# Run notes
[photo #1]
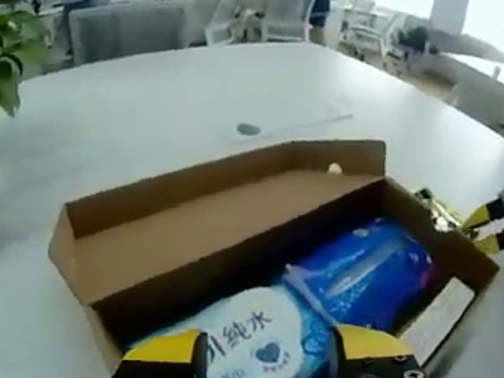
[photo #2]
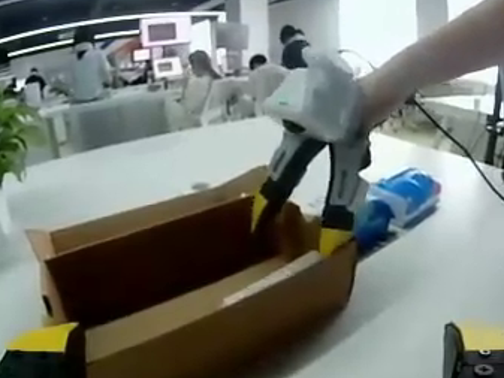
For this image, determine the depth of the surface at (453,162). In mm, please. approximately 764 millimeters
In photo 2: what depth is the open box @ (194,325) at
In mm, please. approximately 209 millimeters
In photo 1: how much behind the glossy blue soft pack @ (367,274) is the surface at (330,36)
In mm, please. approximately 3581 millimeters
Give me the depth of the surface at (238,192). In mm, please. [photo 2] approximately 496 millimeters
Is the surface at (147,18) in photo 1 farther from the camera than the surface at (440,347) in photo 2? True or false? true
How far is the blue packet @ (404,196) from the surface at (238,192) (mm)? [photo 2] approximately 266 millimeters
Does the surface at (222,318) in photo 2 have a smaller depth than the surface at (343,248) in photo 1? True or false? true
